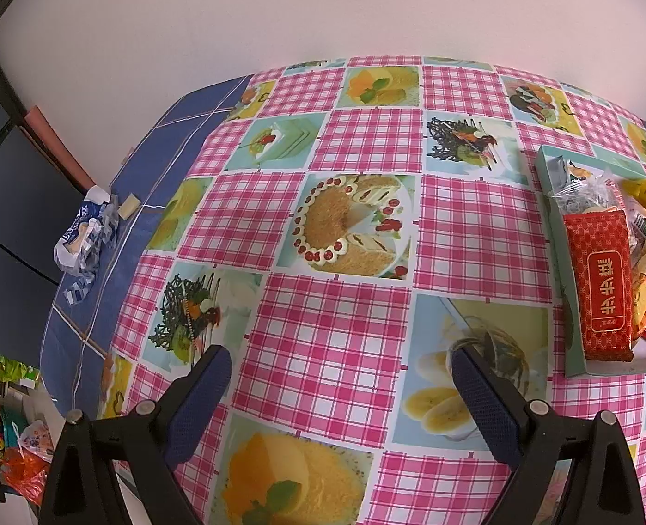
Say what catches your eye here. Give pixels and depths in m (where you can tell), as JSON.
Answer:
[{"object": "crumpled blue-and-white wrapper", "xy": [85, 241]}, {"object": "tray", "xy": [547, 169], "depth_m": 0.197}]

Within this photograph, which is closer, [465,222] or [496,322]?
[496,322]

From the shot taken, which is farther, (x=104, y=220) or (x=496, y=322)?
(x=104, y=220)

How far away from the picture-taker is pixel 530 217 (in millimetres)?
212

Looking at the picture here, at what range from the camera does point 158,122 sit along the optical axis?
52.8 centimetres

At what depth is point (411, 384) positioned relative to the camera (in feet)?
0.587

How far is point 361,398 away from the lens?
7.21 inches

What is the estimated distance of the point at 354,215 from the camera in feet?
0.849

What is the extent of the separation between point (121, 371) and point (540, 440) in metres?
0.347

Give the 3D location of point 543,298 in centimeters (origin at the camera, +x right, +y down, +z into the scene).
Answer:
(17.8, 2.8, 17.8)

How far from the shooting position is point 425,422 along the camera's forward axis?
0.536 ft

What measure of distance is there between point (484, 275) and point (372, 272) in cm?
9.2

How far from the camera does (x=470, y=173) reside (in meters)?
0.250

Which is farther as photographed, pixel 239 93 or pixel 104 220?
pixel 239 93

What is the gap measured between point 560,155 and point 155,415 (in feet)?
1.220

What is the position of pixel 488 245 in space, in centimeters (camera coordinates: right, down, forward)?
(14.0, -1.6, 21.2)

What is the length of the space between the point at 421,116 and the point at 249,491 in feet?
1.398

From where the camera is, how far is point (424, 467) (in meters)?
0.147
